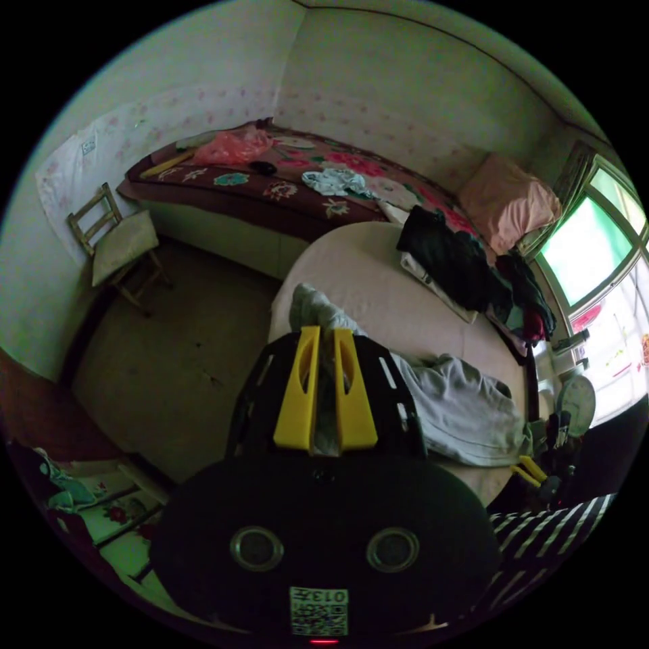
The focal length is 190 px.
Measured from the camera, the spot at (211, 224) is eighty centimetres away.
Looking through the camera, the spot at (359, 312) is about forty-two centimetres away.
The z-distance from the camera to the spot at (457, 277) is fifty centimetres.
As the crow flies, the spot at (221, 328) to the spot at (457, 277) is one hundred eighteen centimetres.
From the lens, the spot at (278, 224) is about seventy-one centimetres away.
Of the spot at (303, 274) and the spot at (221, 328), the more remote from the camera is the spot at (221, 328).
